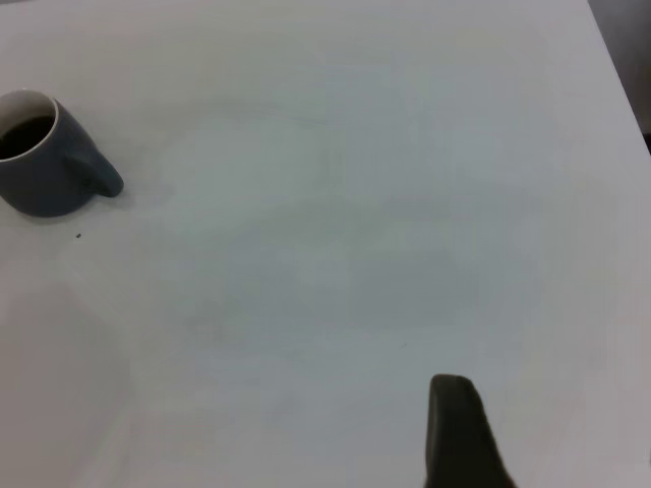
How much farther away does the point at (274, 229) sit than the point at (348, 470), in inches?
4.1 inches
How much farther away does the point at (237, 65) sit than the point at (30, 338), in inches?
5.4 inches
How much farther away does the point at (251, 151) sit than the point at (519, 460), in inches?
6.0 inches
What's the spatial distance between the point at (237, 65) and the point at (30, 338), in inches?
13.3 inches
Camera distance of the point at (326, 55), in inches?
25.7 inches
